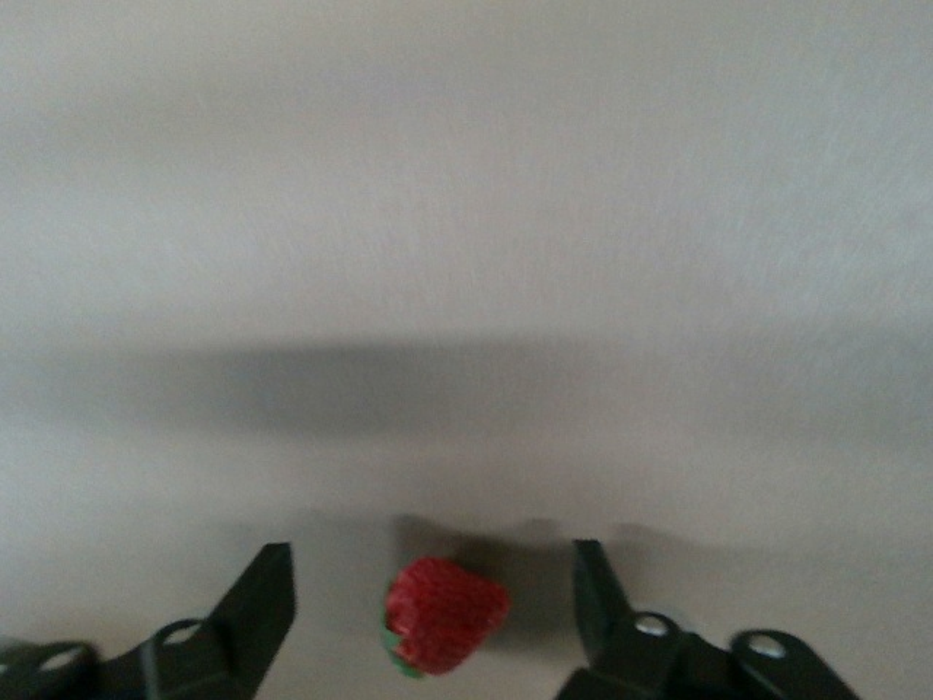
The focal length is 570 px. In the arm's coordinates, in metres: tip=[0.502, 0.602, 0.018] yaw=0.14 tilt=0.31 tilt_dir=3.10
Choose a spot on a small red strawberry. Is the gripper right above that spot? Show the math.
Small red strawberry: at (445, 608)
Going straight down, the gripper lands at: (433, 557)
Gap right in the image ≈ 0.007 m
Gap up in the image ≈ -0.011 m
Image right, in the arm's axes = (cos(yaw), sin(yaw)) = (cos(0.14), sin(0.14)) = (0.990, 0.140)
Image up, in the arm's axes = (-sin(yaw), cos(yaw)) = (-0.140, 0.990)
Move = gap right × image right + gap up × image up = 0.007 × (0.990, 0.140) + (-0.011) × (-0.140, 0.990) = (0.008, -0.010) m
New position = tip + move = (0.502, 0.602) + (0.008, -0.010) = (0.510, 0.592) m
Distance to move = √(0.008² + (-0.010)²) = 0.013 m
Lined up (within 0.02 m)? 0.013 < 0.02, so yes
